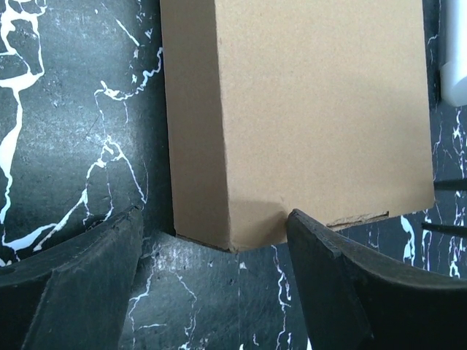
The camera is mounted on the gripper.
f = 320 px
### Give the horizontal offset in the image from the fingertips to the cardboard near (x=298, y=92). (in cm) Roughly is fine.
4 cm to the right to line up with the cardboard near (x=298, y=92).

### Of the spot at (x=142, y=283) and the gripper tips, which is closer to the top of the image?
The gripper tips are nearer the top of the image than the spot at (x=142, y=283).

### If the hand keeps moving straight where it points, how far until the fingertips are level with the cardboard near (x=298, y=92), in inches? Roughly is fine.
2 in from the fingertips.

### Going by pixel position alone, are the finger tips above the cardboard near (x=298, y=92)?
No.

